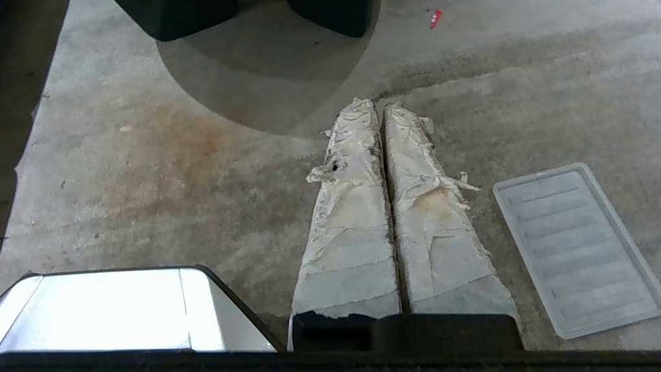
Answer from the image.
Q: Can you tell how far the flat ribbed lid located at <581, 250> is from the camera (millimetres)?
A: 694
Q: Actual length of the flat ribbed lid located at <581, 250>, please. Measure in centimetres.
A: 27.2
